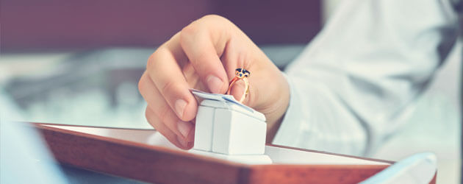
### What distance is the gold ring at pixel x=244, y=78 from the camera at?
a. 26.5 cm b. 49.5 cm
b

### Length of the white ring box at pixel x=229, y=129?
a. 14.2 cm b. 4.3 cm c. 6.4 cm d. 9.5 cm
c

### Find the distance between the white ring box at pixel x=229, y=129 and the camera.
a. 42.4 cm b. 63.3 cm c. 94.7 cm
a

